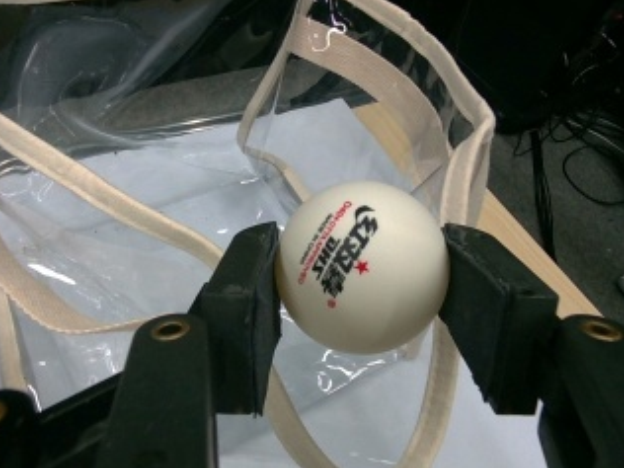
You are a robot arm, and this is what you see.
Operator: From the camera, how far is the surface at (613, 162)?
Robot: 149.7 cm
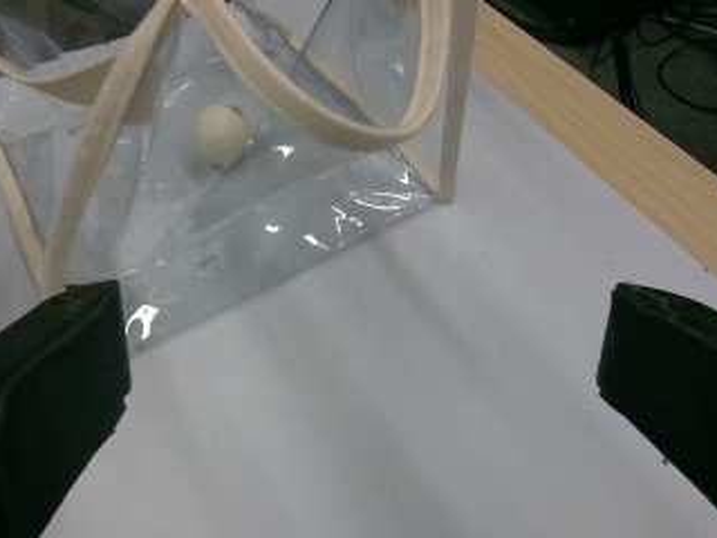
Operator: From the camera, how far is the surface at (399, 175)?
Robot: 33.5 cm
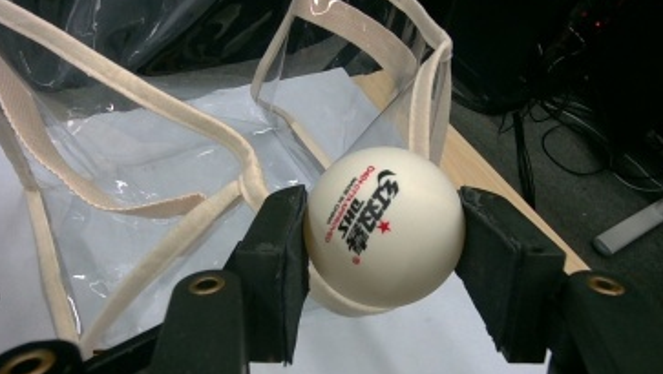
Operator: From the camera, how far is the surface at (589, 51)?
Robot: 158.5 cm
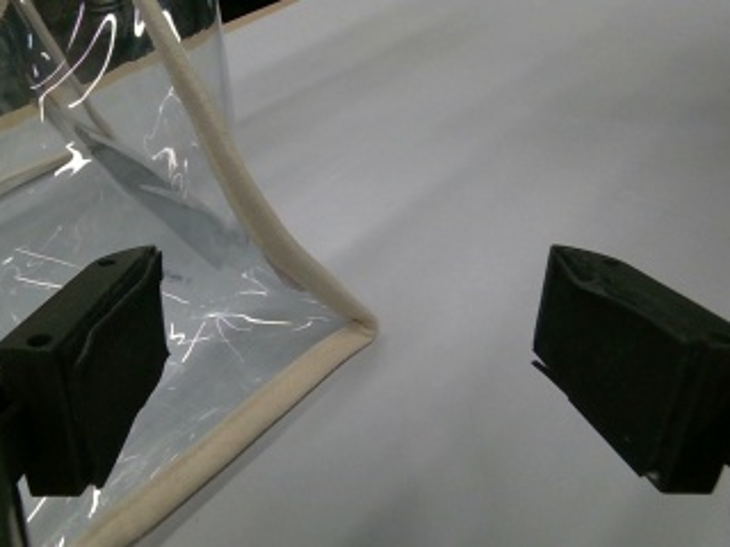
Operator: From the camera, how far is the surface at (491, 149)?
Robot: 27.1 cm
